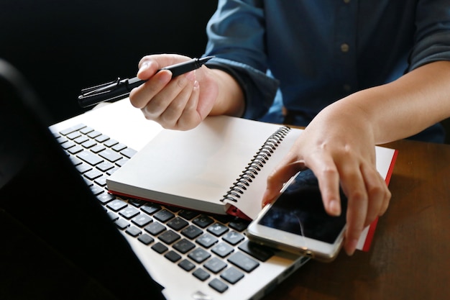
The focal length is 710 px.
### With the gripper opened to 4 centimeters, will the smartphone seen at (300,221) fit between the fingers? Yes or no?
No.

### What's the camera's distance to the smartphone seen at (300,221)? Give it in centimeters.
57.8

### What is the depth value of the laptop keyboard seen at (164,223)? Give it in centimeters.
61.5

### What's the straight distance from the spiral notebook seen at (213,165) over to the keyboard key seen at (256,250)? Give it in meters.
0.128

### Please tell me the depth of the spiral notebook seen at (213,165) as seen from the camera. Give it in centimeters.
67.5

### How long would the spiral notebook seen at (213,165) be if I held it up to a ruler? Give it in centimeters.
27.1

